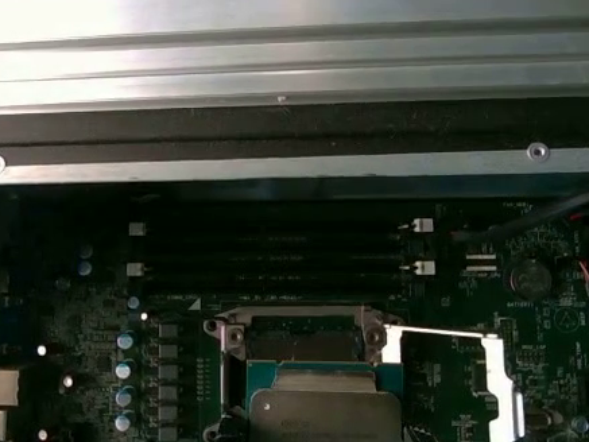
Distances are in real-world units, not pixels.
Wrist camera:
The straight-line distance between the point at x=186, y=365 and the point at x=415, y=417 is 12cm.
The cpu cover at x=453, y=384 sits 28cm from the camera.
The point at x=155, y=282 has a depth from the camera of 28cm.
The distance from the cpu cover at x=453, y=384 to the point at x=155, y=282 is 16cm.
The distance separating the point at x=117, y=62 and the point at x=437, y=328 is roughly 23cm.
